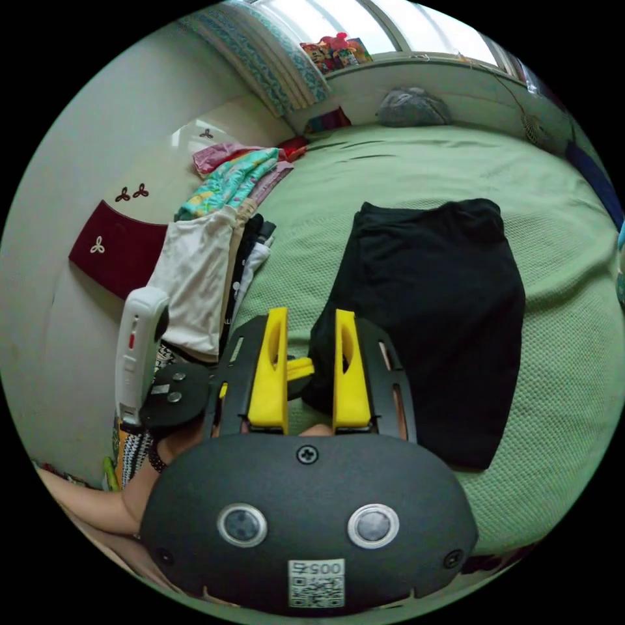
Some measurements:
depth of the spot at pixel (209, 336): 35 cm
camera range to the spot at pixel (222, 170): 66 cm
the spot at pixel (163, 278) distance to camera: 34 cm
